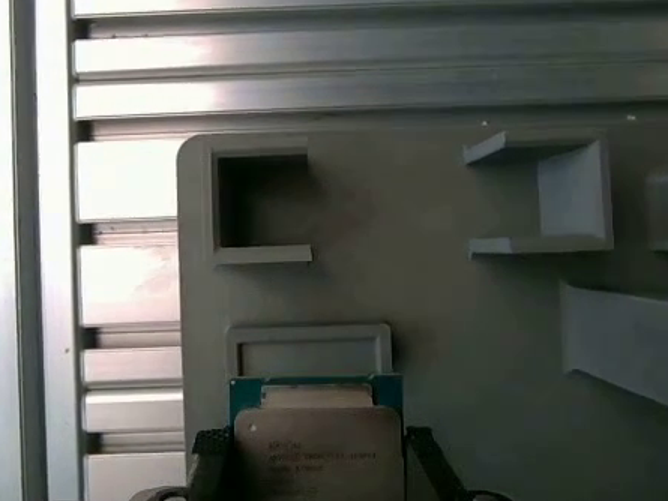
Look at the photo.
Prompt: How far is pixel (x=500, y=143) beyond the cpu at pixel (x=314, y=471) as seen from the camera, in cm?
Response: approximately 4.3 centimetres

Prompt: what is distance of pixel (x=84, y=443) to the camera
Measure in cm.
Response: approximately 22.4 centimetres

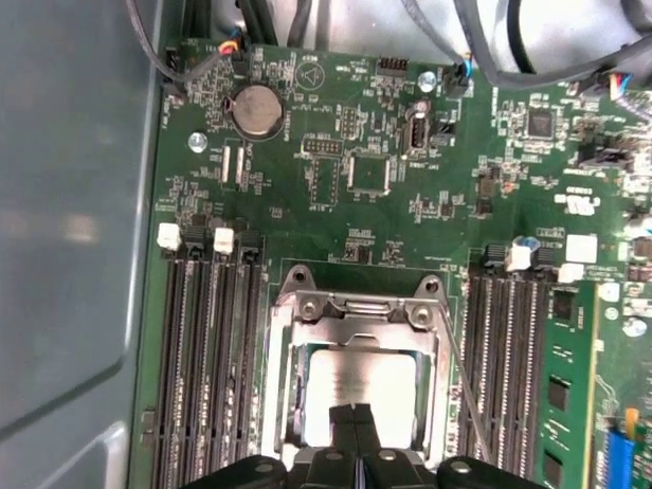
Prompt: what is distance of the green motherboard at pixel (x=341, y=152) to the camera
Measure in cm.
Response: approximately 17.8 centimetres

